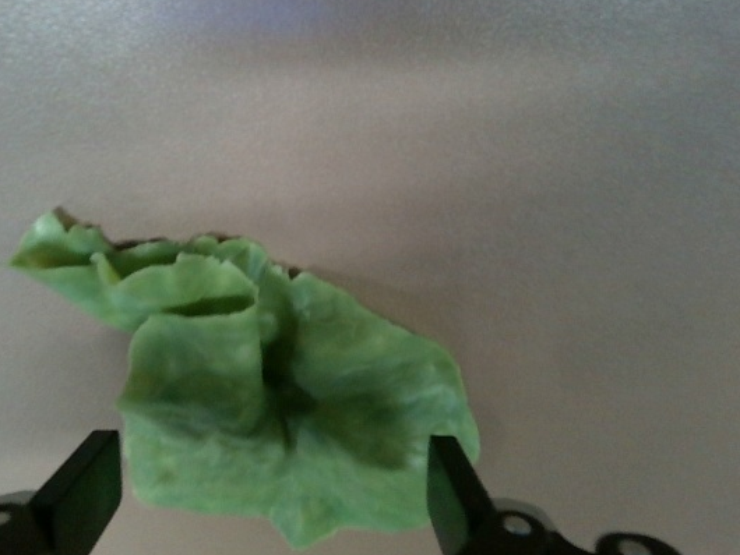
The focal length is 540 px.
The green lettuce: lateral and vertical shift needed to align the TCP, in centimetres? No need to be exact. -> 0 cm to the right, 2 cm up
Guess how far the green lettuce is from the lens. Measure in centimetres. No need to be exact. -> approximately 16 cm
